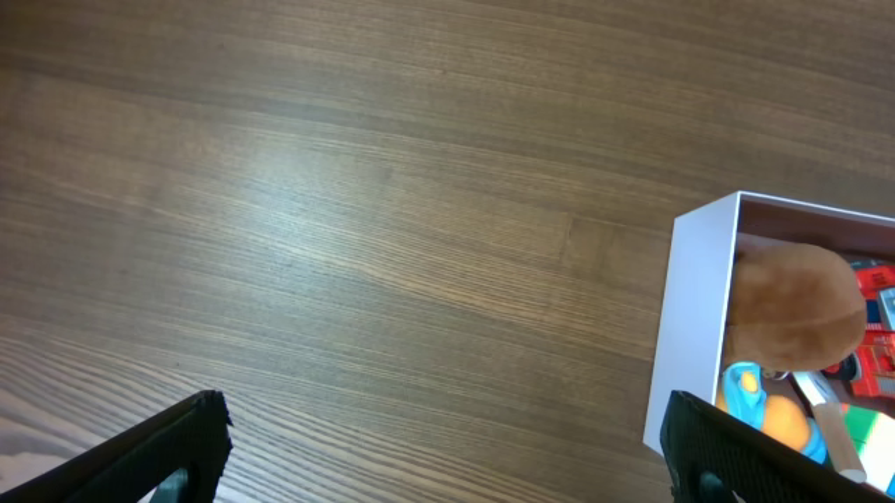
### Tell me how to nudge the arm so it's aiming right at the wooden handle near (828, 411).
[A] right: 27.4 centimetres, up: 17.3 centimetres [B] left: 27.4 centimetres, up: 17.3 centimetres [C] right: 27.4 centimetres, down: 17.3 centimetres [D] left: 27.4 centimetres, down: 17.3 centimetres
[C] right: 27.4 centimetres, down: 17.3 centimetres

### Report the depth value at the wooden handle near (828, 411).
[A] 101.1 centimetres [B] 57.2 centimetres [C] 178.7 centimetres [D] 32.3 centimetres
[D] 32.3 centimetres

